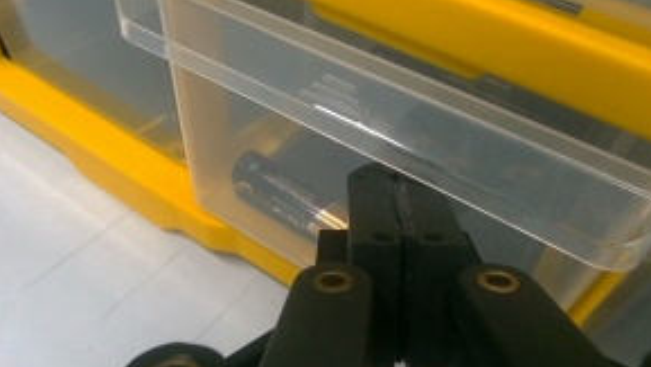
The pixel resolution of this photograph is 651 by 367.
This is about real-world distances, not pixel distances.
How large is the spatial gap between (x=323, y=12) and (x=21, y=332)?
0.142m

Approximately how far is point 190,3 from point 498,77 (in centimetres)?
7.0

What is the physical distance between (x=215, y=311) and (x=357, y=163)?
88 millimetres

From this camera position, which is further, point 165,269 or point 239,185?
point 165,269

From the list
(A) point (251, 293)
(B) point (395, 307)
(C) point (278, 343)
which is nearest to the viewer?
(C) point (278, 343)

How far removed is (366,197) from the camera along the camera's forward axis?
93 mm

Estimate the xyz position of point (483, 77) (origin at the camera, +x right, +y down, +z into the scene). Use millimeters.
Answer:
(26, -17, 79)

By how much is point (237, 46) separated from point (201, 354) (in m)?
0.059

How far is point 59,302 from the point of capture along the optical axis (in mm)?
166

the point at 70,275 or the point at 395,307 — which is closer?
the point at 395,307

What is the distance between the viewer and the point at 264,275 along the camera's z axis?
179mm

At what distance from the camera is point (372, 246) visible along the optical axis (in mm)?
79

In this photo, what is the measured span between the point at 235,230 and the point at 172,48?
0.220ft

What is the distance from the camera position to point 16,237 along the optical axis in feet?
0.600

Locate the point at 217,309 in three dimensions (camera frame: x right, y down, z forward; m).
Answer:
(-0.037, 0.043, 0.169)

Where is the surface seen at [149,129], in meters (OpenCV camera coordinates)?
(-0.062, -0.019, 0.177)

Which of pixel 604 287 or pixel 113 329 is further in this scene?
pixel 113 329

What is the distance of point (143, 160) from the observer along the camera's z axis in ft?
0.589

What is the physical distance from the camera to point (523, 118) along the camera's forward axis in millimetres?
68

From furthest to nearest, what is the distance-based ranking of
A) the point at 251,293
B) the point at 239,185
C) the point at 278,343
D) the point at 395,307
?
the point at 251,293 → the point at 239,185 → the point at 395,307 → the point at 278,343

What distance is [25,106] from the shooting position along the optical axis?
19.8 cm

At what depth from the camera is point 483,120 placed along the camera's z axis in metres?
0.070
